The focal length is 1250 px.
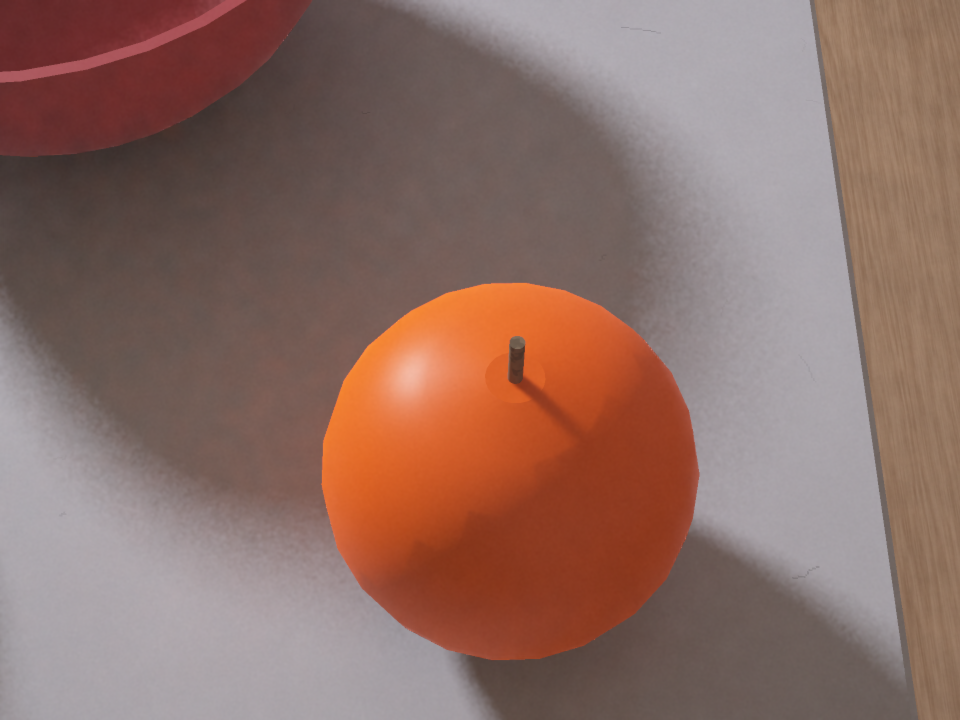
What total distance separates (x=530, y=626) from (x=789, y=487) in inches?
3.25

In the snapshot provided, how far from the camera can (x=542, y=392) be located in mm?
201

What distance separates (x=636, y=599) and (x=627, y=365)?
40 millimetres

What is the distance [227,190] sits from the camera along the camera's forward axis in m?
0.305

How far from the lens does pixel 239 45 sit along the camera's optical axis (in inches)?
10.57

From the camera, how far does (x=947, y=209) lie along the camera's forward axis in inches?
57.68

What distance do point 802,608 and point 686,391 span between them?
5.4cm

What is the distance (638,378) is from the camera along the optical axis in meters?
0.209

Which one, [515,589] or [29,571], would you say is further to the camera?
[29,571]

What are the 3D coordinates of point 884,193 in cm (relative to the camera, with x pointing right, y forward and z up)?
(47.9, 147.8, 19.7)

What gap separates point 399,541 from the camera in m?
0.202

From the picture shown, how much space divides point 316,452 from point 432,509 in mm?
73

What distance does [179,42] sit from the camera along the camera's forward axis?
255mm

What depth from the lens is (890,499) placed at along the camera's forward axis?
4.126 ft

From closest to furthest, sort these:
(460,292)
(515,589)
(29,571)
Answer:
1. (515,589)
2. (460,292)
3. (29,571)

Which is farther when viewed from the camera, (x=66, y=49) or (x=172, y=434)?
(x=66, y=49)

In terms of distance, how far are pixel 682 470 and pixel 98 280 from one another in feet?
0.493

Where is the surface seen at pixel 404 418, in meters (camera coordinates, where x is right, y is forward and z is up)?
(-0.012, 0.203, -0.009)

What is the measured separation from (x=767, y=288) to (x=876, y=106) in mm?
1368

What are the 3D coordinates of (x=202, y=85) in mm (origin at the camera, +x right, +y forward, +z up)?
(-60, 272, 60)

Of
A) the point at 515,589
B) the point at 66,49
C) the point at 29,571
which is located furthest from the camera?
the point at 66,49

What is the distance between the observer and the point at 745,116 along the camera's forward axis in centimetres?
32.0
